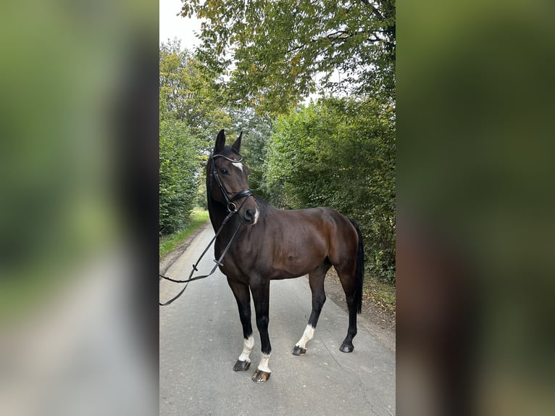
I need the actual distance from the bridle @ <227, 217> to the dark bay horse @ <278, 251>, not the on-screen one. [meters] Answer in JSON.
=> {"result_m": 0.64}
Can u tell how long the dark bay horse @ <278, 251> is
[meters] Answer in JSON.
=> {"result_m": 2.10}
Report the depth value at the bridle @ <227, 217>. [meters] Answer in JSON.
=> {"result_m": 2.46}
